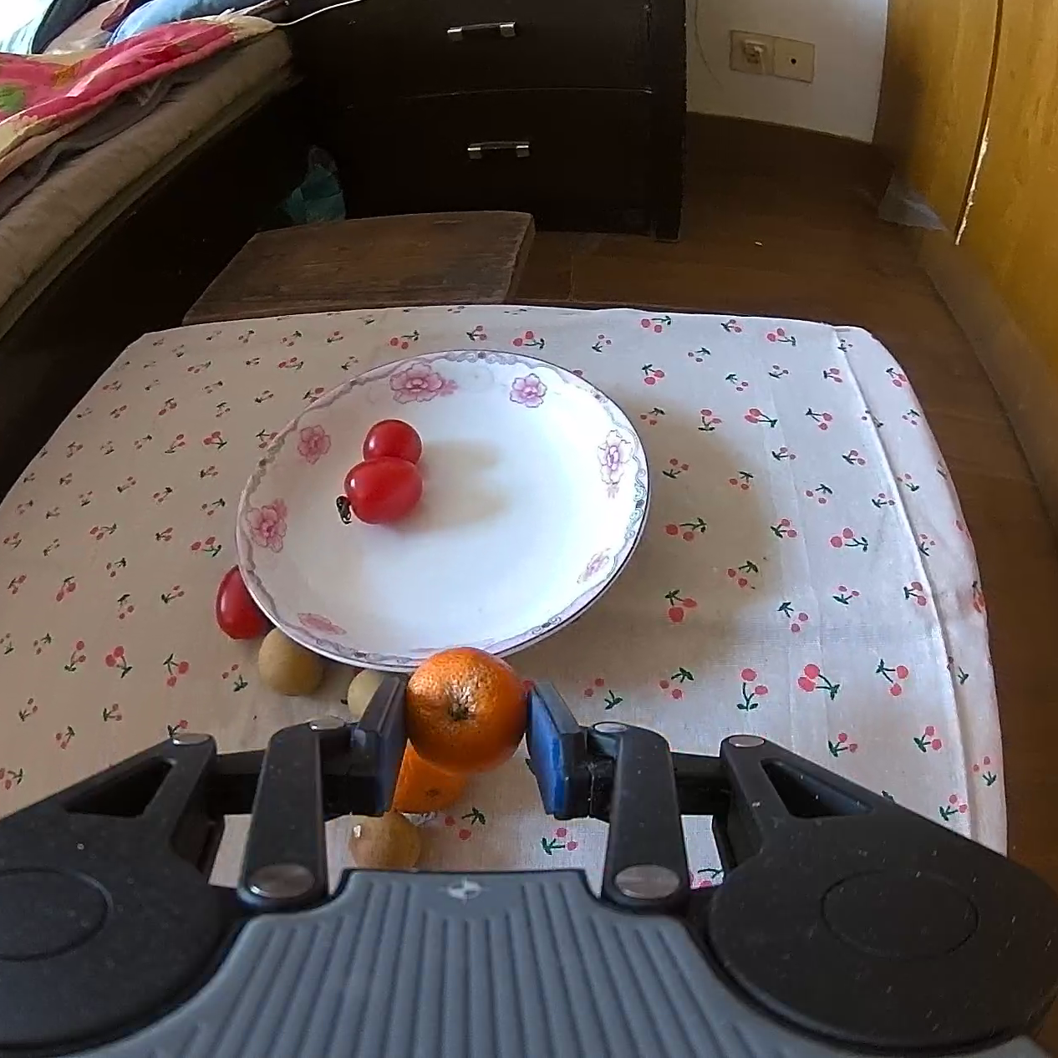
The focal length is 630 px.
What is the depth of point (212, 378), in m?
0.406
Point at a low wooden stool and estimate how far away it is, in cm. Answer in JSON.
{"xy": [373, 256], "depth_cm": 46.7}
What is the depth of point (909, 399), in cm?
29.4
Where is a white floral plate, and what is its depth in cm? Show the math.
Location: (541, 557)
Edges: (235, 542), (648, 474)
Apparent span = √((648 - 235)² + (542 - 474)²) = 419 px
Physical span ≈ 18.3 cm
Distance = focal length × physical span / apparent span = 630 × 18.3 / 419 = 27.5 cm
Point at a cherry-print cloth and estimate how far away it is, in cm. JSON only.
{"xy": [834, 516], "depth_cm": 26.2}
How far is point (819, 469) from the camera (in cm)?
27.9
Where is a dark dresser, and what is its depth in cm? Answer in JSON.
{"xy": [500, 98], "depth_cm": 71.7}
